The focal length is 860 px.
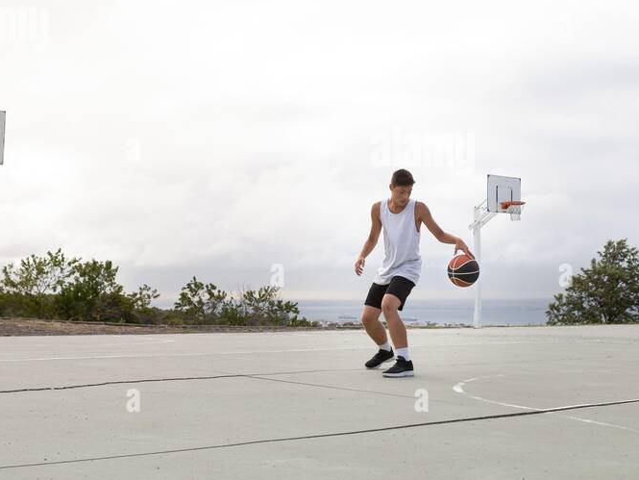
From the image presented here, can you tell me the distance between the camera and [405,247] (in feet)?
29.4

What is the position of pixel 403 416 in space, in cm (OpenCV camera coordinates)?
(57, 118, 580)

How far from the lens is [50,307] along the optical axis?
26957mm

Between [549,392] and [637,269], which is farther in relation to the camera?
[637,269]

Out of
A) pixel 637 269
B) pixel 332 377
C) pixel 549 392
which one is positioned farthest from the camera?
pixel 637 269

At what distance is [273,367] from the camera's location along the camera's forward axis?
9697 millimetres

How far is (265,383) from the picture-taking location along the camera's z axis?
26.2 feet

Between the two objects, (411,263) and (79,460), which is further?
(411,263)

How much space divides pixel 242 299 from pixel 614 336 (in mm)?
13886

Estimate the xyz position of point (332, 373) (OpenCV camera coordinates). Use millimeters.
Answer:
(154, 1372, 8987)

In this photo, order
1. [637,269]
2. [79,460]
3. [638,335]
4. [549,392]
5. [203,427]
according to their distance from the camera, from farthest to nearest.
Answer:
1. [637,269]
2. [638,335]
3. [549,392]
4. [203,427]
5. [79,460]

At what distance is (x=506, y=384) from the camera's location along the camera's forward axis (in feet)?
26.3

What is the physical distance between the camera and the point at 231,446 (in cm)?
469

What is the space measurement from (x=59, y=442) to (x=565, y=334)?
15.6 metres

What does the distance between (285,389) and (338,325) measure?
19819mm

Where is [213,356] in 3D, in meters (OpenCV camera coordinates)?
(-1.36, 1.52, 11.62)

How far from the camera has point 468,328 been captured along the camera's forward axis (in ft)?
80.4

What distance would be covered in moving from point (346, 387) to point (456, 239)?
230cm

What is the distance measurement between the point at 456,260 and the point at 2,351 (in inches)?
257

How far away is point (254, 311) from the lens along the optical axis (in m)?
28.6

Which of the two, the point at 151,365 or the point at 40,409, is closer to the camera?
the point at 40,409

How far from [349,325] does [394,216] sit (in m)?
18.9

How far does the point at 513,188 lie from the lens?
29.8m
